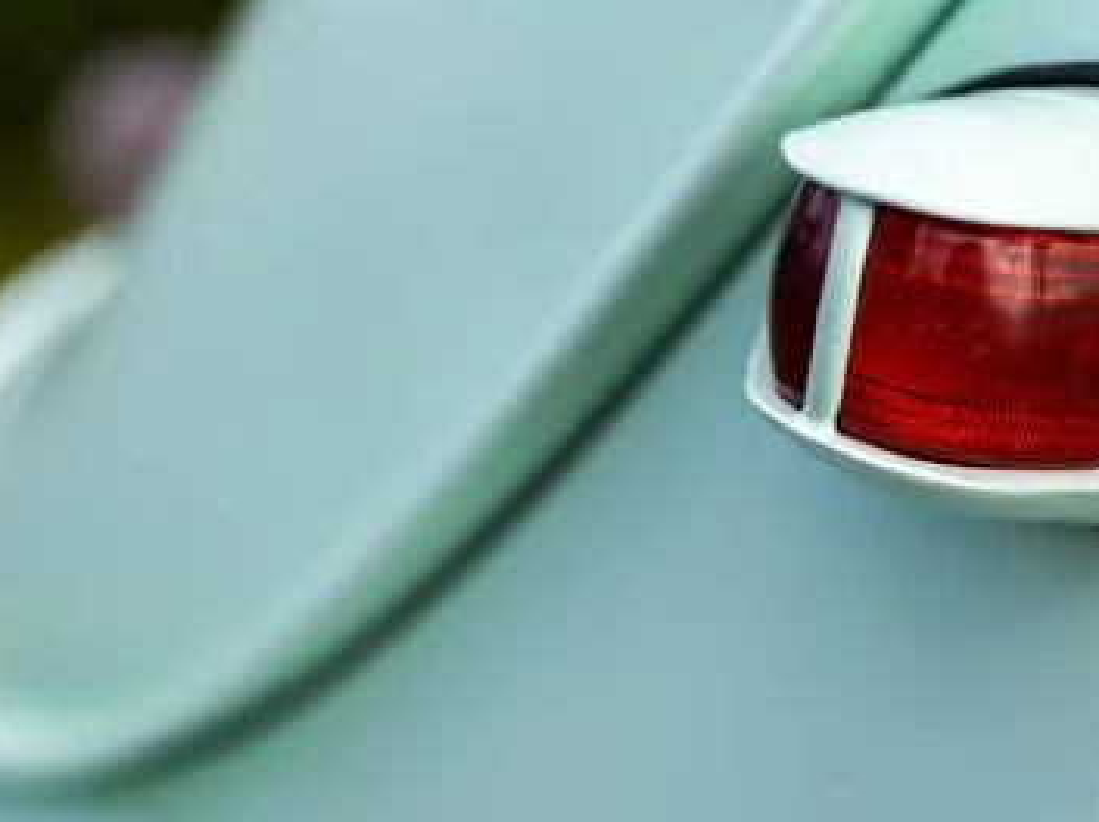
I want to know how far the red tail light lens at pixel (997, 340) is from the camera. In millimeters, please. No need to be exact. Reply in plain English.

About 653 millimetres from the camera.

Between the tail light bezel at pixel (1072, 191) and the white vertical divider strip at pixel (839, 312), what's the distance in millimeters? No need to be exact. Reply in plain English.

roughly 50 millimetres

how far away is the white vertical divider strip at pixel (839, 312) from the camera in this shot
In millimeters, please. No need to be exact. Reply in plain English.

Looks like 653 millimetres.

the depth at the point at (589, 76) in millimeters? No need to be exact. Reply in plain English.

It's roughly 792 millimetres from the lens.

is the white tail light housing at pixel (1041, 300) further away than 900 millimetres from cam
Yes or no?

No

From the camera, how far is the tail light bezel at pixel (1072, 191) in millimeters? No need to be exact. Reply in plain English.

I'd estimate 640 millimetres.

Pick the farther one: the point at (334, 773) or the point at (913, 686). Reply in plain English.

It would be the point at (334, 773).

